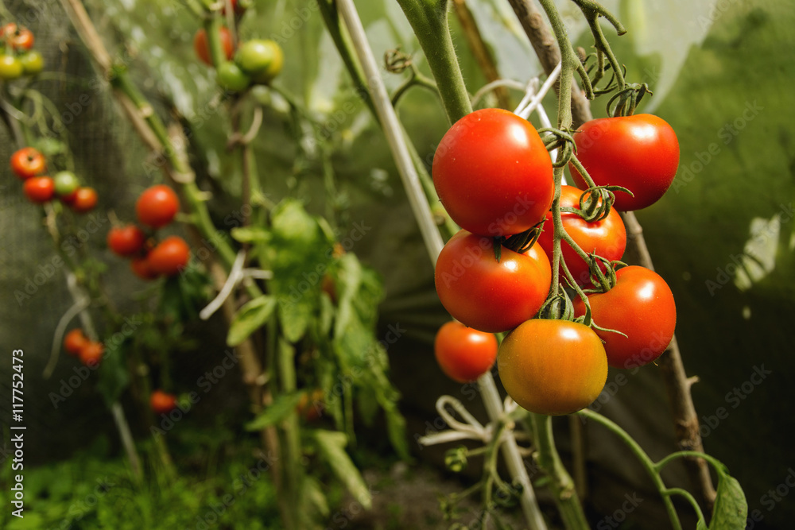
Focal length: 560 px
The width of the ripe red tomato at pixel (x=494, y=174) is 7.0 centimetres.
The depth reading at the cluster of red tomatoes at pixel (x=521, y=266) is 31.3 centimetres.
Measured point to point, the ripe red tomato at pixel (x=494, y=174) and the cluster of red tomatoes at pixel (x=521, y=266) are 5.5 centimetres apart.
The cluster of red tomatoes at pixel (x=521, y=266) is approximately 13.2 centimetres in width.
